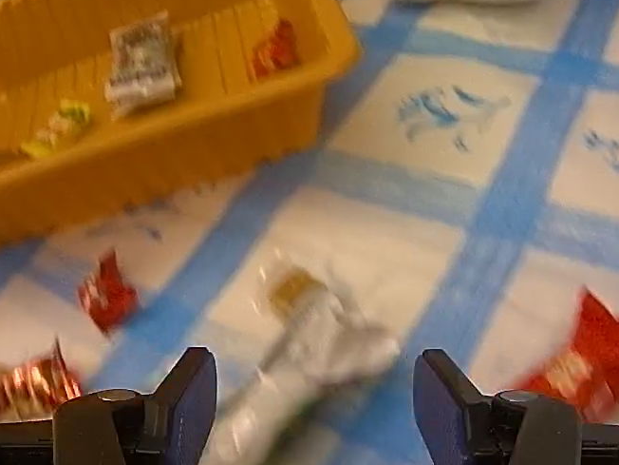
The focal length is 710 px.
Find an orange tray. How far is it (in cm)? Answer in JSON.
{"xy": [144, 155], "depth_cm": 33.6}
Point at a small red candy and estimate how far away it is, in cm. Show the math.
Pixel: (107, 292)
Edge pixels: (90, 271), (129, 318)
Size in pixels = sqrt((129 - 90)^2 + (318 - 271)^2) = 61 px
True size: about 2.9 cm
Distance = focal length * true size / size in pixels = 710 * 2.9 / 61 = 33.8 cm
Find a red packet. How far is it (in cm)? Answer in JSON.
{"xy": [588, 360], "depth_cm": 22.3}
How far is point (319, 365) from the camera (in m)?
0.258
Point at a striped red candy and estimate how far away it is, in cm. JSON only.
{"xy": [28, 380], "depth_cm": 28.9}
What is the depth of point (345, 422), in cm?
26.2
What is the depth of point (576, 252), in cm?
29.0
